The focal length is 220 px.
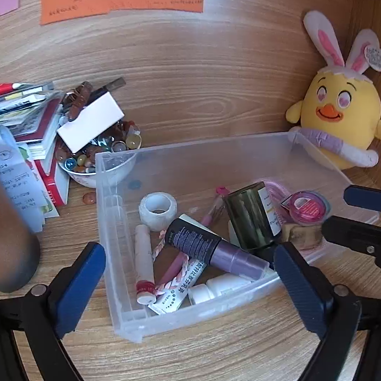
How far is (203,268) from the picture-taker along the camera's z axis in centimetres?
19.3

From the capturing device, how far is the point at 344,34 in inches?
10.81

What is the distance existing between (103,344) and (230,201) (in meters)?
0.171

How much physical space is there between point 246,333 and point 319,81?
376 mm

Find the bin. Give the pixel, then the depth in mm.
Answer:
(262, 142), 259 mm

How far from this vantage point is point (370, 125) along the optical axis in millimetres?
247

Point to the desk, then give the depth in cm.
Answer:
(226, 364), 14.1 cm

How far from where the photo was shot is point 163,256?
8.09 inches

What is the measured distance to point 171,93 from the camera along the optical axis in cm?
29.6

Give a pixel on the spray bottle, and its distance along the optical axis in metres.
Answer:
[212, 245], 0.170 metres

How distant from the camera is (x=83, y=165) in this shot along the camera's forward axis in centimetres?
22.8

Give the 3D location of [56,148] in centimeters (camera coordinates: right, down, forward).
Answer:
(-16.2, -4.9, 22.7)

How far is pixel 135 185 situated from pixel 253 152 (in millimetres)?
148

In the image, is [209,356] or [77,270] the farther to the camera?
[209,356]

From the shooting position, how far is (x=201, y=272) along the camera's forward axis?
0.203 meters

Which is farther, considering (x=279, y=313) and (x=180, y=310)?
(x=279, y=313)

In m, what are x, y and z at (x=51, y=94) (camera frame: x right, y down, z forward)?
(-0.134, -0.091, 0.166)

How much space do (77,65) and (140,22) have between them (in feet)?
0.318

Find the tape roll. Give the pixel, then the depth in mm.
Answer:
(158,209), 237 mm

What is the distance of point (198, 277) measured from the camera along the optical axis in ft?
0.613

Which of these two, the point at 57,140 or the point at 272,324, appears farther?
the point at 57,140
